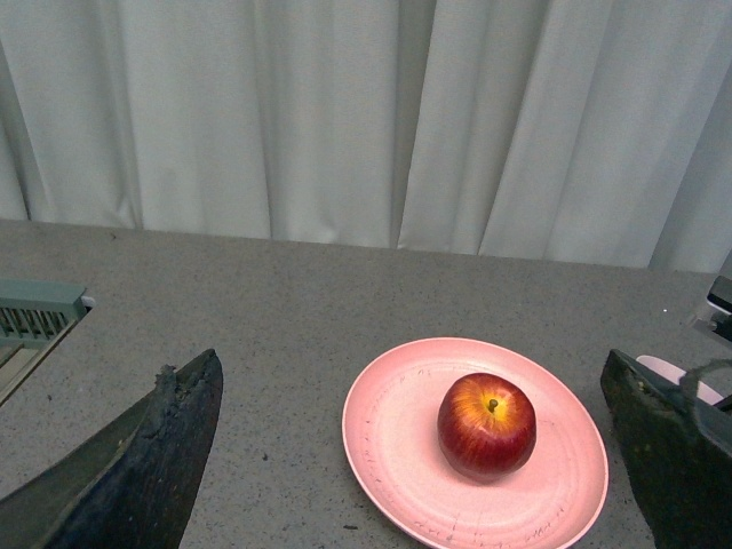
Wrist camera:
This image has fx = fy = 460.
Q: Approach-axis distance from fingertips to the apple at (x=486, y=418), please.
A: around 170 mm
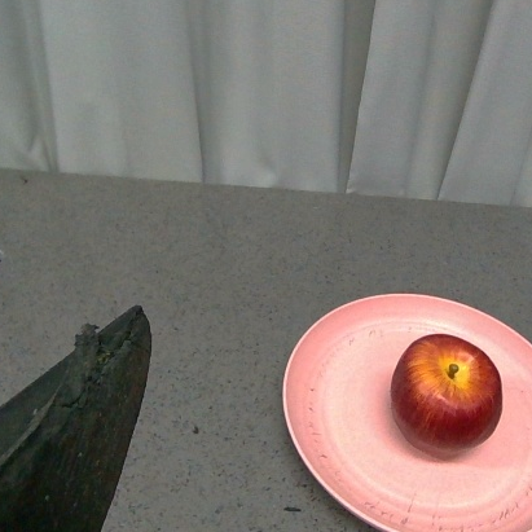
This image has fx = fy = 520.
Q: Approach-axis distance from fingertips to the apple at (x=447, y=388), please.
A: around 167 mm
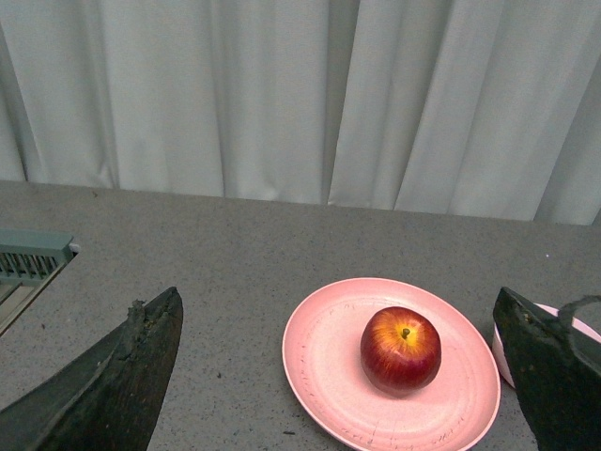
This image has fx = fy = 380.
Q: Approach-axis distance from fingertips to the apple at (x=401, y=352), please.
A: around 163 mm
